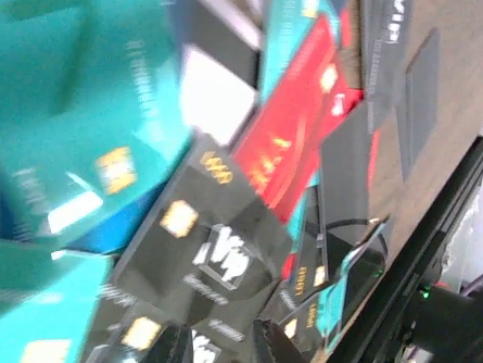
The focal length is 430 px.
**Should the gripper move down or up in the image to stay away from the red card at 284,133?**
Down

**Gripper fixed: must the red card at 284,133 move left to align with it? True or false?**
True

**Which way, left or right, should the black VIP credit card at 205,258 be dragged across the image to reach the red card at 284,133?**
Right

